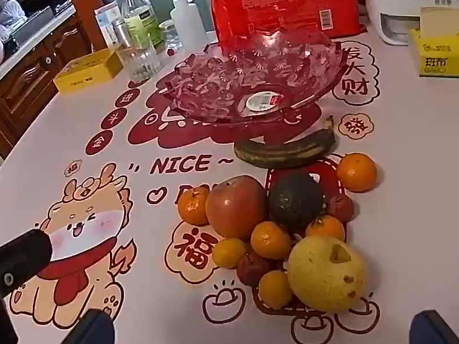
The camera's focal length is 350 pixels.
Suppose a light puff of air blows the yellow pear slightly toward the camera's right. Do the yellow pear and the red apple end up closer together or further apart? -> further apart
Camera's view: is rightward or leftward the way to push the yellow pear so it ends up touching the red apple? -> leftward
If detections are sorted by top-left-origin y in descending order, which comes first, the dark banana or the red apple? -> the red apple
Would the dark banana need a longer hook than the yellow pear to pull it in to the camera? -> yes
